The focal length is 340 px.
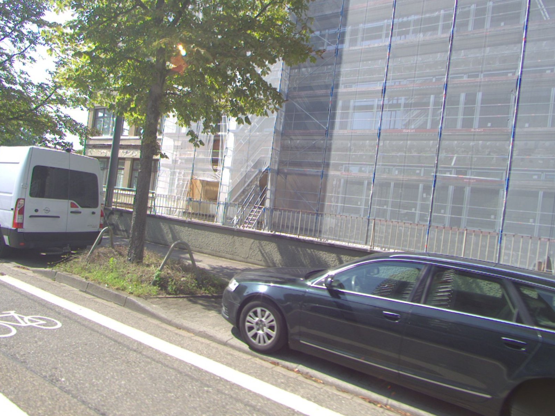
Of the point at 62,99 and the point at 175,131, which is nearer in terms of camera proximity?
the point at 62,99

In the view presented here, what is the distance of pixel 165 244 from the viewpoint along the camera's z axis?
1179 centimetres

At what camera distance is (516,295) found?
3100 mm

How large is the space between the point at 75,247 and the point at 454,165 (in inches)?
602

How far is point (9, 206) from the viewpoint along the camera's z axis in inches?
282

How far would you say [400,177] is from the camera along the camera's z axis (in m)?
15.4

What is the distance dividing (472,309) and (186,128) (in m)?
8.85

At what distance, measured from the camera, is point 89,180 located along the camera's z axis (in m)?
8.37

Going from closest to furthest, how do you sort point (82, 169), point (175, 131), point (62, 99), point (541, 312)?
point (541, 312)
point (82, 169)
point (62, 99)
point (175, 131)

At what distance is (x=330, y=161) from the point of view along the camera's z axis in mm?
18875

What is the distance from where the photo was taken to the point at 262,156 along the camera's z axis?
68.9ft

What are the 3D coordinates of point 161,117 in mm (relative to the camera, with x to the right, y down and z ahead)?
(-2427, -1819, 7153)

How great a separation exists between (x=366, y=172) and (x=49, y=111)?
540 inches

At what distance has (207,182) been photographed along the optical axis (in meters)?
23.2

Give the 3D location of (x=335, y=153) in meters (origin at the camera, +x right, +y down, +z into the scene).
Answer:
(2.85, -2.58, 16.97)

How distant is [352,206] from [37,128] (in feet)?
42.8

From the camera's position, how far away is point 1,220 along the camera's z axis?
728 centimetres

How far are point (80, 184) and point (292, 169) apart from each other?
1330 cm

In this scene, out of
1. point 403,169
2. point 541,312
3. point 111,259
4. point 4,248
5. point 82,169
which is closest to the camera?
point 541,312

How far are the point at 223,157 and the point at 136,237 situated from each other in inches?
509

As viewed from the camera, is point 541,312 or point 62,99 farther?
point 62,99

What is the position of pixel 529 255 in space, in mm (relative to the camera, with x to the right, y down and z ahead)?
(10384, 1901, 14234)

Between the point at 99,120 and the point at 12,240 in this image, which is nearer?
the point at 12,240
